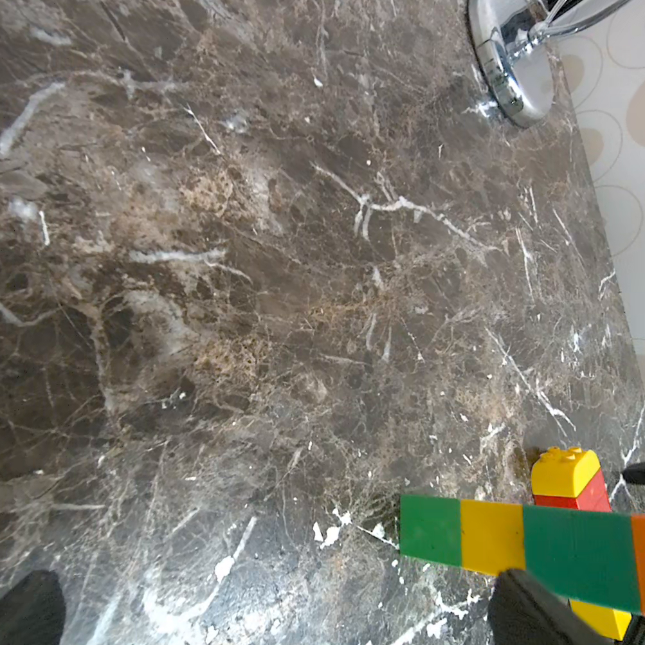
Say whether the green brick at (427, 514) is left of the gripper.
no
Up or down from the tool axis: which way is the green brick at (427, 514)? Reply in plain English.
To aim directly at the green brick at (427, 514), the end effector must shift, in its own frame, down.
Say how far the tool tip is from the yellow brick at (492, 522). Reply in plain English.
The gap between the jaw tips and the yellow brick at (492, 522) is about 0.150 metres.
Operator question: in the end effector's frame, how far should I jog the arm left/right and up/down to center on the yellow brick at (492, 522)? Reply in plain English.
The sideways and vertical offset from the gripper's axis to the yellow brick at (492, 522) is 0.103 metres to the right and 0.071 metres down.
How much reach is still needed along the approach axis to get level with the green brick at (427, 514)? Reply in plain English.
In the pointing direction, the distance still to close between the jaws and the green brick at (427, 514) is 0.109 metres.
